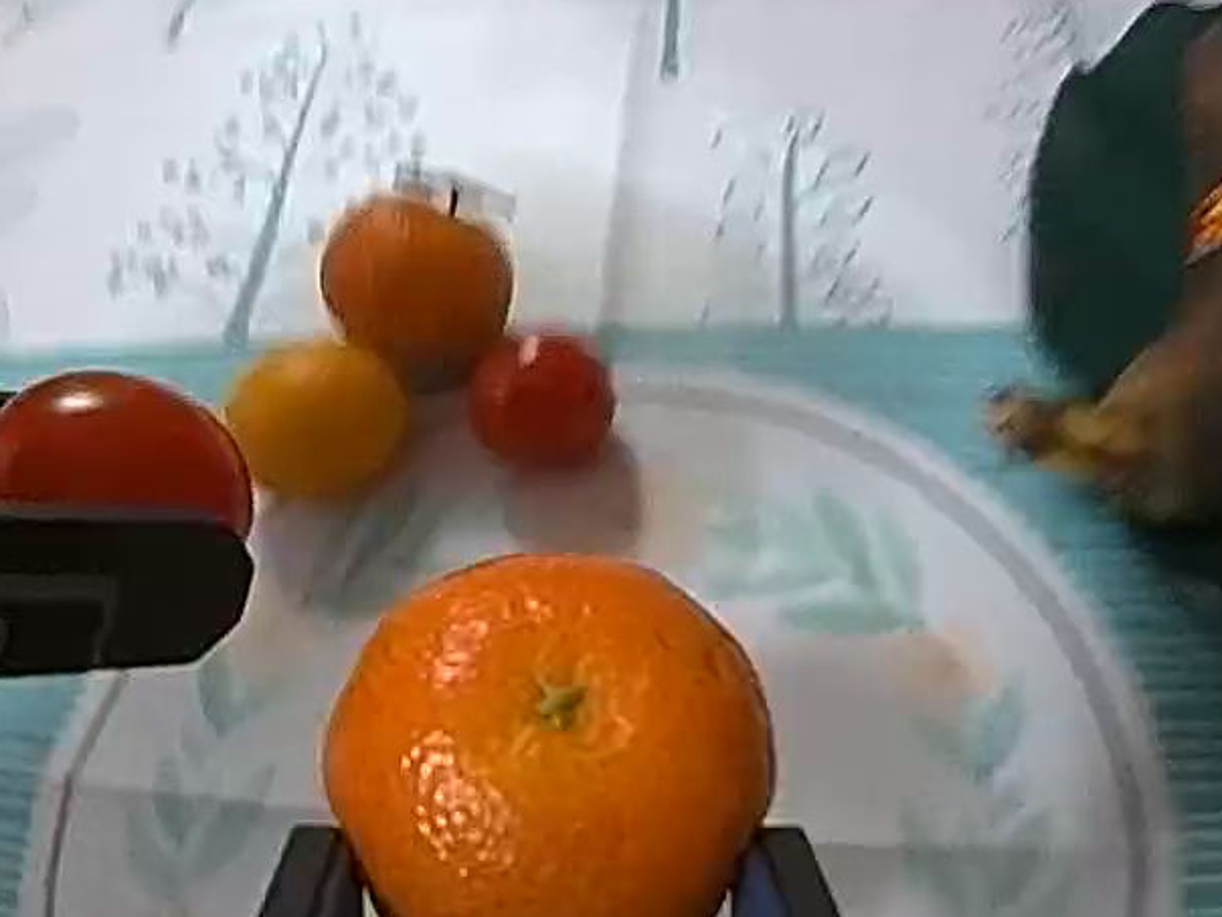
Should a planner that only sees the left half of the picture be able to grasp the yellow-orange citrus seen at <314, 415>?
yes
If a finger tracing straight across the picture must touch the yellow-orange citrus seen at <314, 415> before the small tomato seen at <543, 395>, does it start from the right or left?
left
